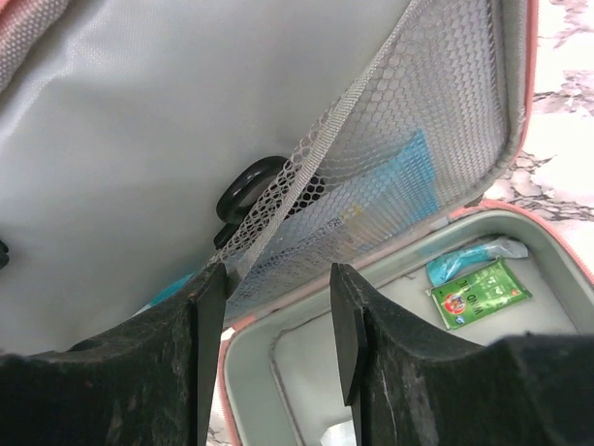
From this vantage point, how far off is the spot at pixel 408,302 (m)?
Approx. 0.316 metres.

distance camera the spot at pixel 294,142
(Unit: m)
Approx. 0.124 metres.

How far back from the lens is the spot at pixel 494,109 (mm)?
Approx. 159 millimetres.

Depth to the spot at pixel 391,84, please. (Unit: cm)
Approx. 12.2 centimetres.

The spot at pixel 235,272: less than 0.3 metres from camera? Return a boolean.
True

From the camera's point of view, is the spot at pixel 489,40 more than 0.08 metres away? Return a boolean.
True

